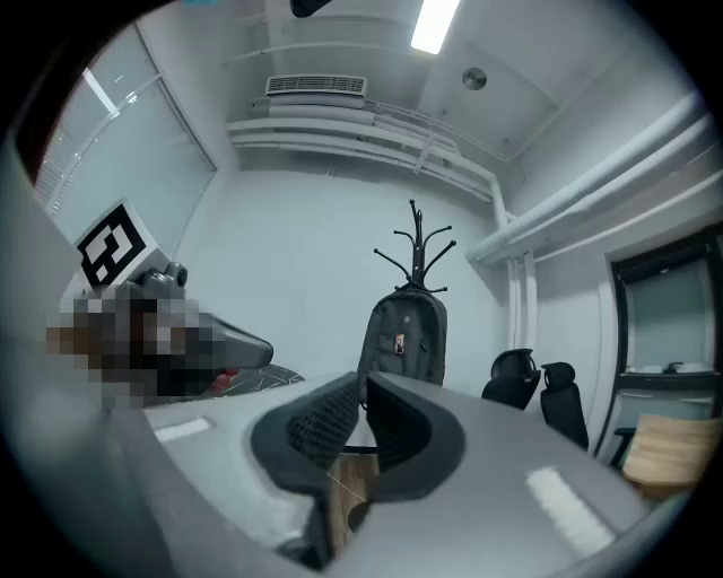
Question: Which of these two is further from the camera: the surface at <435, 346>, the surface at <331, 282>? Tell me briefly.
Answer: The surface at <331, 282>, by depth.

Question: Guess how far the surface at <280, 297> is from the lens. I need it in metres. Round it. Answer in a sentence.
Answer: I'd say 1.3 meters.

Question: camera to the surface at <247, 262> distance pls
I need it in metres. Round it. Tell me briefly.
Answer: Depth: 1.3 meters.

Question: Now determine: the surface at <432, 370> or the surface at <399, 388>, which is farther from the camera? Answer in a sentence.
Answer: The surface at <432, 370>, it's more distant.

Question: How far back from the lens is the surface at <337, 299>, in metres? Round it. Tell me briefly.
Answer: 1.4 meters, roughly.

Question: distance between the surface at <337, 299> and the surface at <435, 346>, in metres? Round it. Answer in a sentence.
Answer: I get 1.0 meters.

